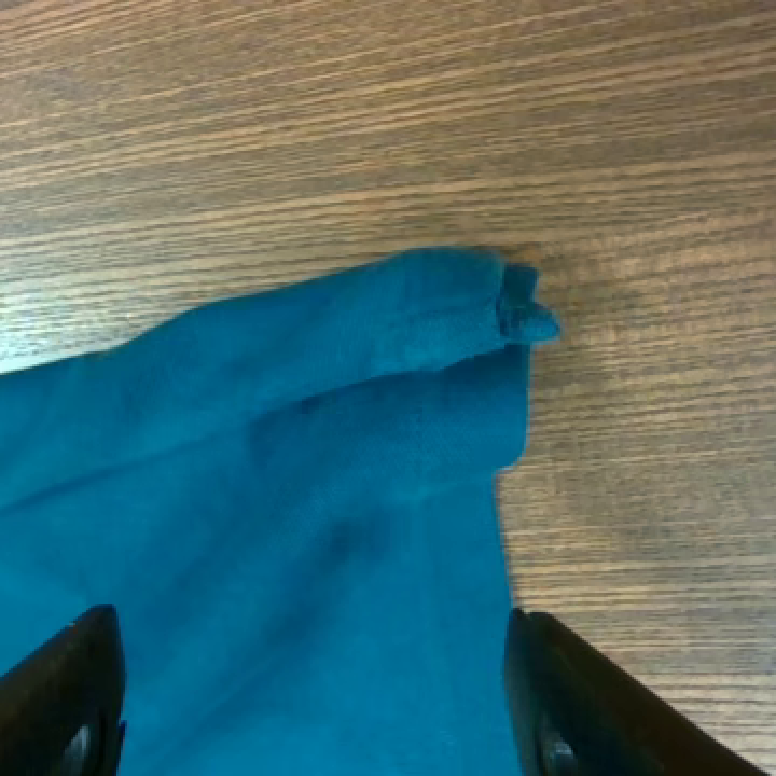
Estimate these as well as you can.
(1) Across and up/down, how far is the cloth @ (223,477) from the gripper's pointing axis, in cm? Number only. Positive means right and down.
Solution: (-2.9, 2.9)
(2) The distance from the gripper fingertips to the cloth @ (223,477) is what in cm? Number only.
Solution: 9.7
